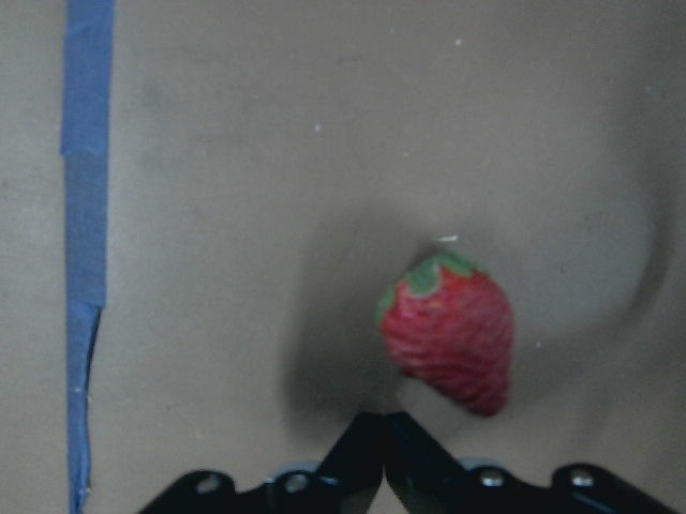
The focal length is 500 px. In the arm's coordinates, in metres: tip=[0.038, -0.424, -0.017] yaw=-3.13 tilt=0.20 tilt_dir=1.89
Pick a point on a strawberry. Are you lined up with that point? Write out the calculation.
Strawberry: pixel (444, 320)
Spot straight below the gripper: (382, 437)
Offset right in the image ≈ 0.014 m
Offset up in the image ≈ 0.050 m
Image right, in the arm's axes = (cos(yaw), sin(yaw)) = (cos(-3.13), sin(-3.13)) = (-1.000, -0.012)
Image up, in the arm's axes = (-sin(yaw), cos(yaw)) = (0.012, -1.000)
Move = offset right * image right + offset up * image up = 0.014 * (-1.000, -0.012) + 0.050 * (0.012, -1.000) = (-0.013, -0.050) m
New position = tip + move = (0.038, -0.424) + (-0.013, -0.050) = (0.025, -0.474) m
Length of the move = sqrt((-0.013)^2 + (-0.050)^2) = 0.052 m
Lined up (within 0.02 m)? 0.052 >= 0.02, so no
